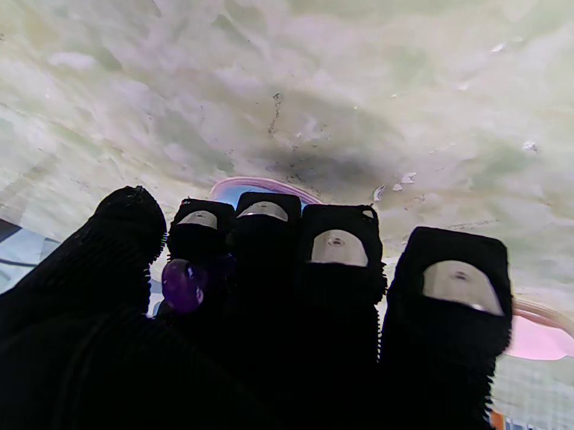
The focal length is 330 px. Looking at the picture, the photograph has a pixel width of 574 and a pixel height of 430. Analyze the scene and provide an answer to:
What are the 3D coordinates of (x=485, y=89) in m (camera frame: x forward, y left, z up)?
(0.100, -0.057, 0.036)

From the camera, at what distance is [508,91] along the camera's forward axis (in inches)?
3.88

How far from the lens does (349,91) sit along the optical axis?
11.2 cm

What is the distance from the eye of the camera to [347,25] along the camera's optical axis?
9.5cm

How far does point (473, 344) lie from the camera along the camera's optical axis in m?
0.07

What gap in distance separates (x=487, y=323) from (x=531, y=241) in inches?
4.26

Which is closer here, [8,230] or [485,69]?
[485,69]

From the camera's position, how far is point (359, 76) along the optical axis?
0.11 m

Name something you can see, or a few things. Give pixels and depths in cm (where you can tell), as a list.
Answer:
- pink disc (537, 337): 21.3 cm
- small purple blob (180, 285)
- blue disc (232, 189)

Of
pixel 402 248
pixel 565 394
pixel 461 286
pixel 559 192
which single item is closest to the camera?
pixel 461 286

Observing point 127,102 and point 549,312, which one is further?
point 549,312

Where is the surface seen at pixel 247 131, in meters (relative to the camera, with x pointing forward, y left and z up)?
(0.143, 0.018, 0.037)

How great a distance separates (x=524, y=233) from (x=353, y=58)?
4.19 inches

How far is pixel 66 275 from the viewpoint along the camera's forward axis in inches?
2.56

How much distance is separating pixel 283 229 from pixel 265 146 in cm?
6.2

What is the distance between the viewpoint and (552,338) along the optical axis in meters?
0.21

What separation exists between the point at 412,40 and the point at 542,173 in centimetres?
6.6

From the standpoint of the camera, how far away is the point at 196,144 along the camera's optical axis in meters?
0.16
